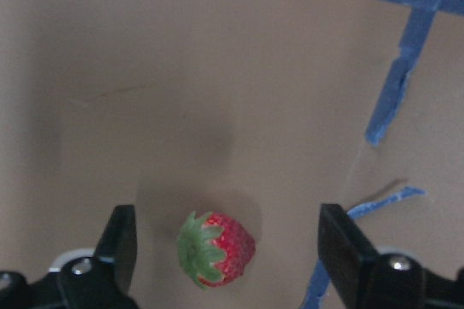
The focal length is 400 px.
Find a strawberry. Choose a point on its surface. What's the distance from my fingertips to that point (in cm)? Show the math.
Where the fingertips would meet: at (227, 225), depth: about 15.9 cm
Strawberry: at (217, 247), depth: about 16.0 cm
Forward = object depth - fingertip depth = 16.0 - 15.9 = 0.1 cm
Right of the fingertips: about -0.4 cm
Down from the fingertips: about 0.9 cm
Total distance = sqrt(forward^2 + right^2 + down^2) = sqrt(0.1^2 + (-0.4)^2 + 0.9^2) = 1.0 cm
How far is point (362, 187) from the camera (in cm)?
18.0
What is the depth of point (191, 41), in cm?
16.2
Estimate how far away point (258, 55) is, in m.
0.163
